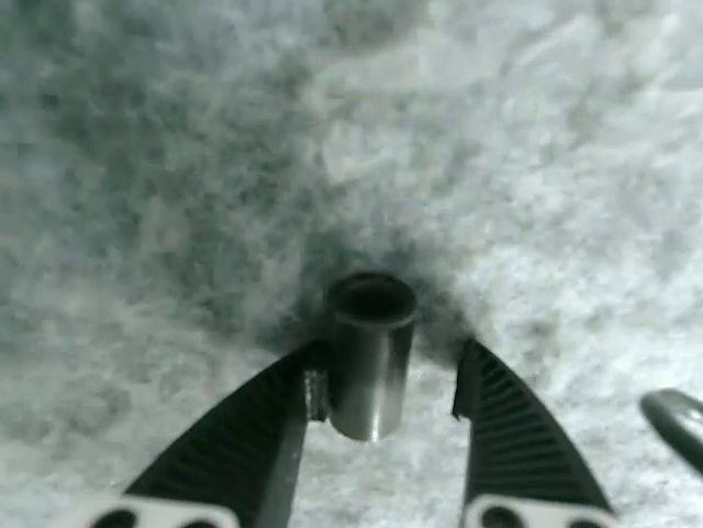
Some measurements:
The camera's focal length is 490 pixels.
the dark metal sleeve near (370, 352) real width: 1.7 centimeters
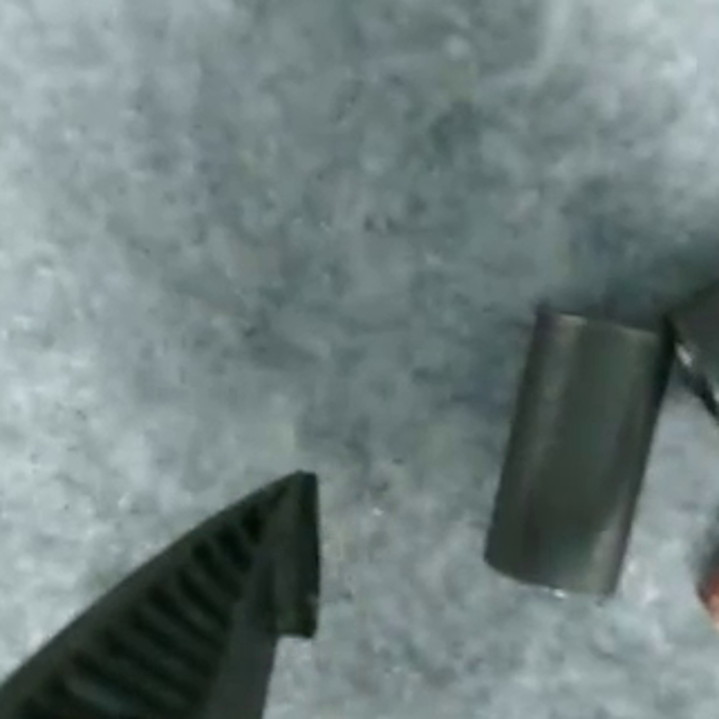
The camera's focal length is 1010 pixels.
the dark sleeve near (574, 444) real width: 1.7 centimeters
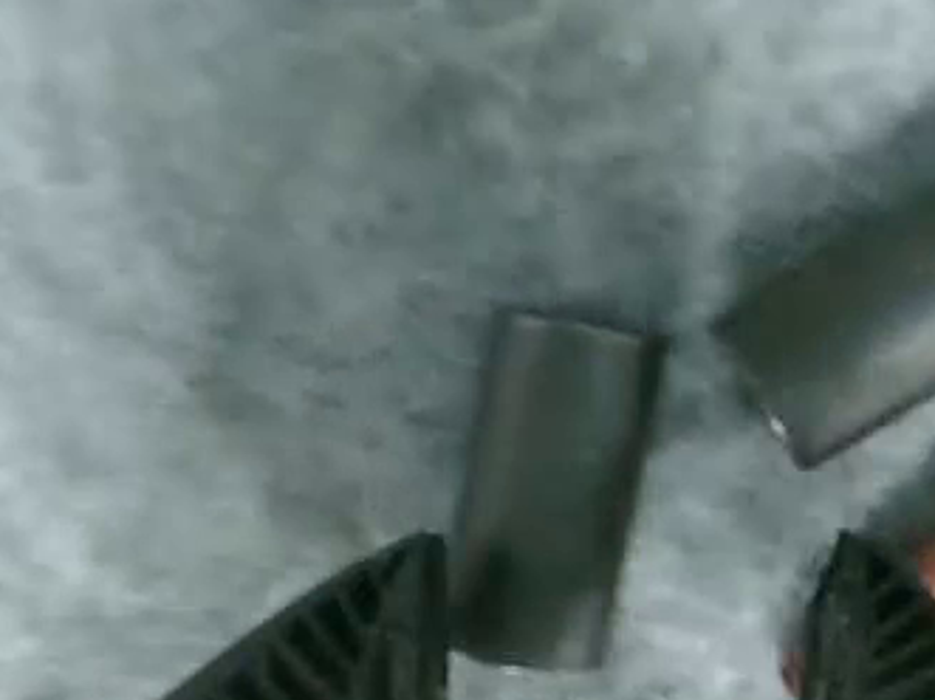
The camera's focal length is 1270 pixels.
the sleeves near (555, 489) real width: 1.8 centimeters
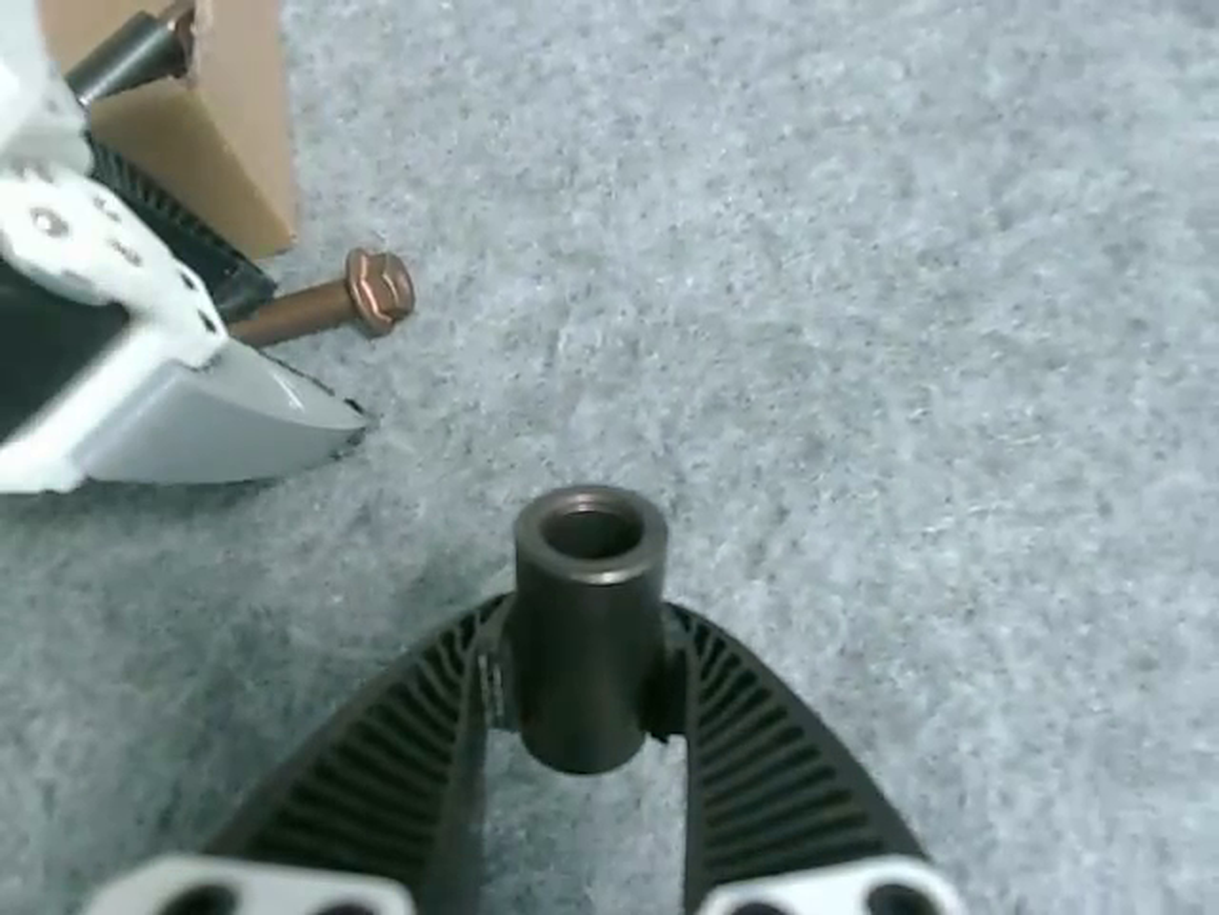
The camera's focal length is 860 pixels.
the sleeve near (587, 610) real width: 2.1 centimeters
